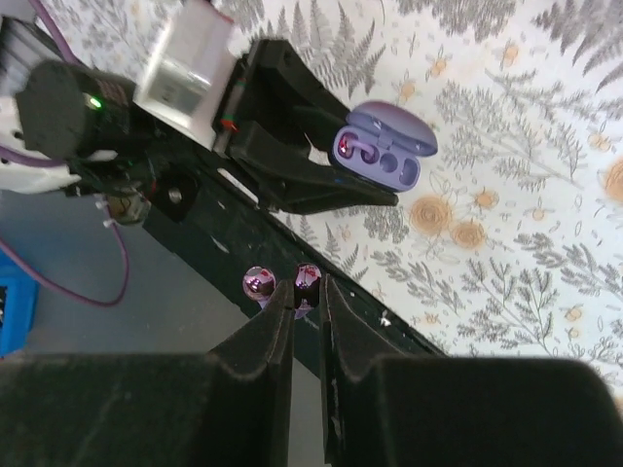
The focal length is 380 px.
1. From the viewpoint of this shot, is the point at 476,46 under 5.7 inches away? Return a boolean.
false
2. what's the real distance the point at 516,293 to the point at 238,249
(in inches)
12.6 inches
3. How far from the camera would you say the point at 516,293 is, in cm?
37.3 centimeters
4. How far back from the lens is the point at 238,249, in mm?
488 millimeters
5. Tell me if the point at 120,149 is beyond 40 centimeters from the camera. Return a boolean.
false
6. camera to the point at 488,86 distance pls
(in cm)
35.3 centimeters
